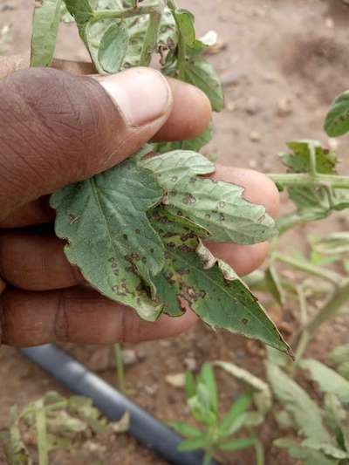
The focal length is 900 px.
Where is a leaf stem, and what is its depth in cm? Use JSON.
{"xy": [310, 269], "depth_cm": 37.7}
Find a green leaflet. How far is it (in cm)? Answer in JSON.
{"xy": [113, 233], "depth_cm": 25.7}
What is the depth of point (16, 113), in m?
0.248
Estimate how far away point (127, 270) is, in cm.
25.4
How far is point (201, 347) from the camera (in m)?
0.409
